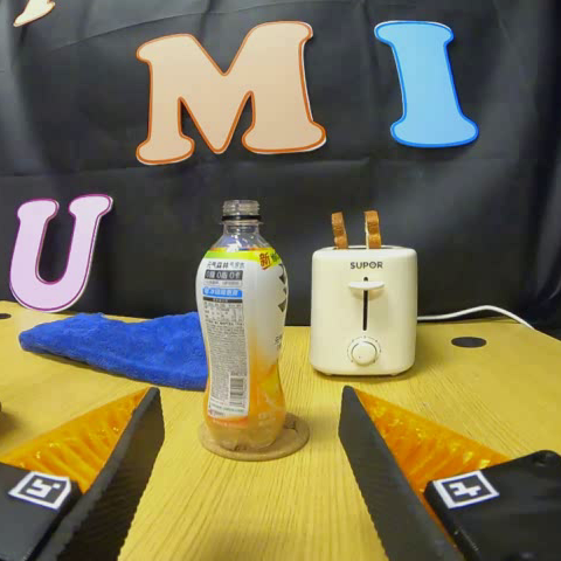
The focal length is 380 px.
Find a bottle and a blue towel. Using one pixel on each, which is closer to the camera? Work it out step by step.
Bottle: pixel (243, 275), depth: about 23.0 cm
Blue towel: pixel (150, 351), depth: about 43.8 cm
Depths: 23.0 < 43.8
Closer: bottle
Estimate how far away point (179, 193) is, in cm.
72.9
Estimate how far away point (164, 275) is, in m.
0.745
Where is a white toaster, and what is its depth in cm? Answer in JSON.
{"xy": [364, 281], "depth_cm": 38.9}
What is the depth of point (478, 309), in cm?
58.8
